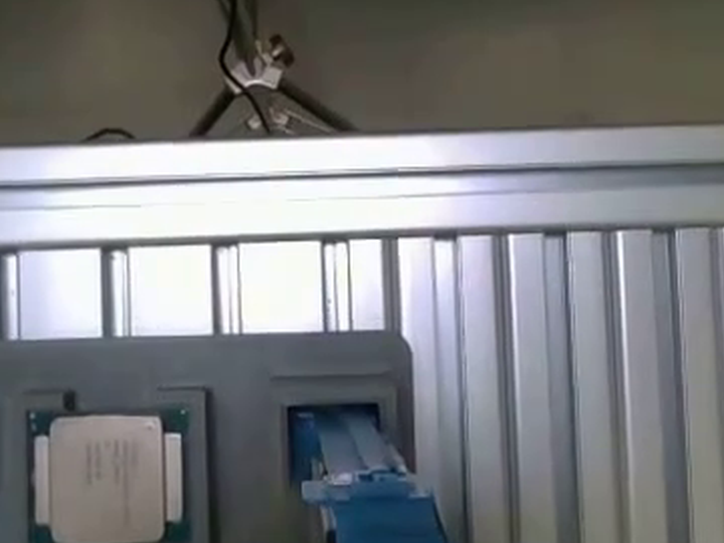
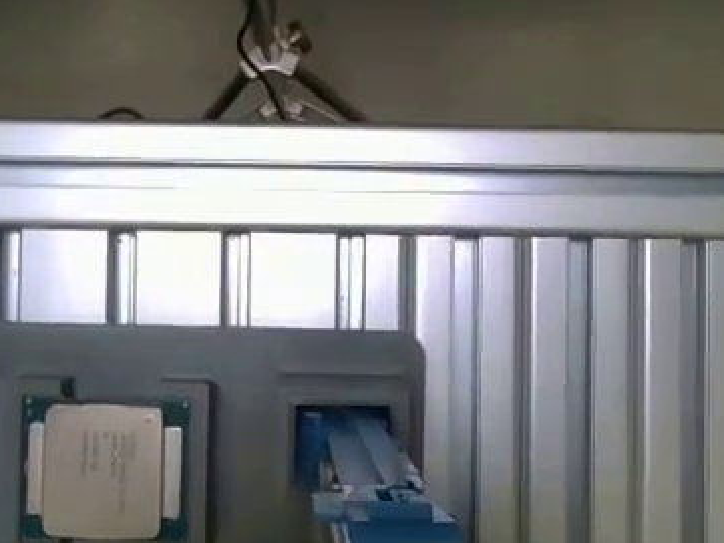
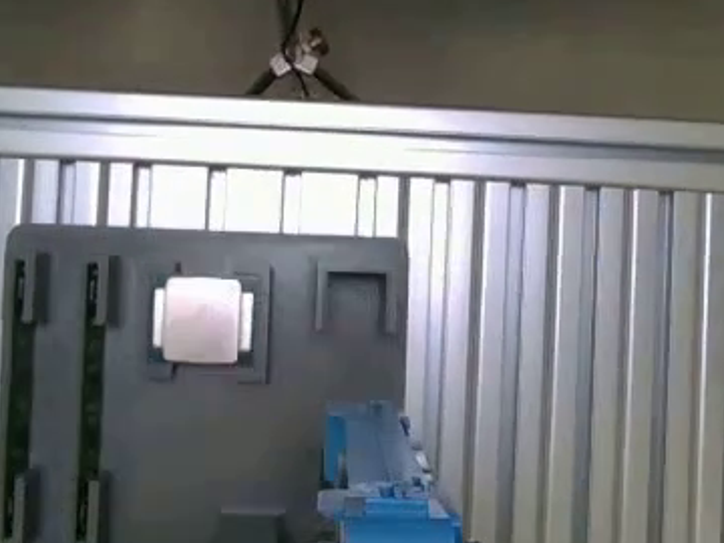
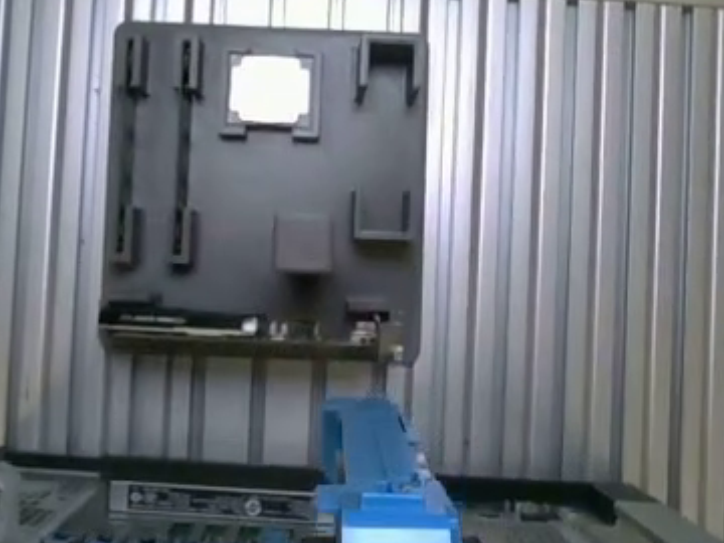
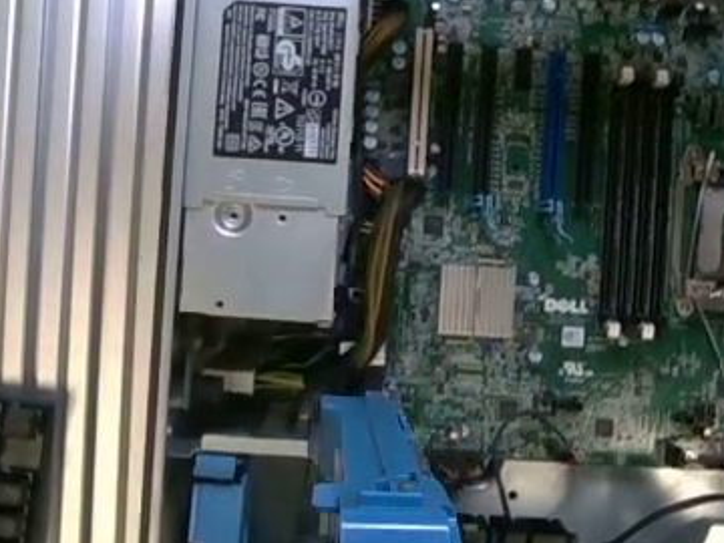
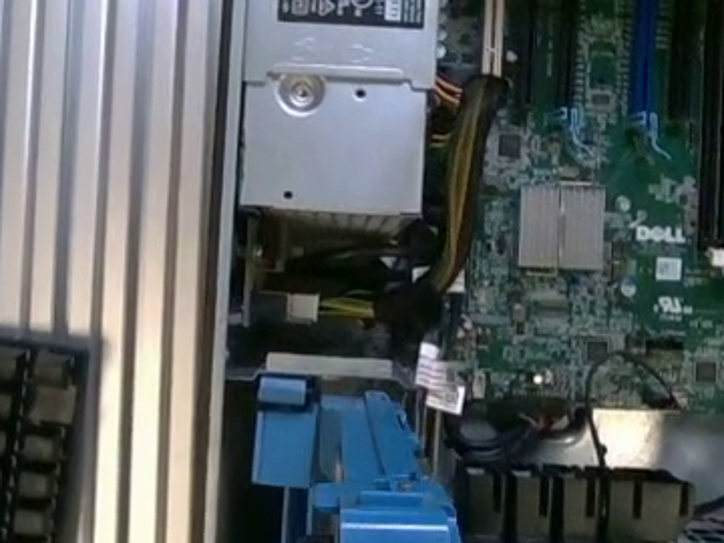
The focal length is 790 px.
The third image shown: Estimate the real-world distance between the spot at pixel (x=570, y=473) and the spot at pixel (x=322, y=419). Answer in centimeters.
13.2 cm
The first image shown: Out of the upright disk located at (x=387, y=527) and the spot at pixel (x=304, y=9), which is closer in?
the upright disk located at (x=387, y=527)
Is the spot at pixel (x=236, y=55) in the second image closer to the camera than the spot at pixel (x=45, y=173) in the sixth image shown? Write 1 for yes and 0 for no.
0
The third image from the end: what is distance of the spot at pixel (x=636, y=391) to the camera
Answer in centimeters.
52.9 cm
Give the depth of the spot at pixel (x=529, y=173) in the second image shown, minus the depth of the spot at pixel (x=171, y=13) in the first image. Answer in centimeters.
-82.4 cm
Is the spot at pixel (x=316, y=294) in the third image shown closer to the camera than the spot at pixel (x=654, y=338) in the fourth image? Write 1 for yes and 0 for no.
1
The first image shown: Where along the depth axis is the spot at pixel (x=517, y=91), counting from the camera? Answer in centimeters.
111.5 cm
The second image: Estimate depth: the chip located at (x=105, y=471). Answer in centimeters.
24.8 cm
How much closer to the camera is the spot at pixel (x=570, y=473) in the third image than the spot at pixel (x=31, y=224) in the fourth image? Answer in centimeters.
9.2 cm
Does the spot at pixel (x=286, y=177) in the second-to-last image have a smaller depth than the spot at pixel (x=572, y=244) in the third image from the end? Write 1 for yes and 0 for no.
1
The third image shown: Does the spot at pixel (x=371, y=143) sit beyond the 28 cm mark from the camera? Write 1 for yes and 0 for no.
1
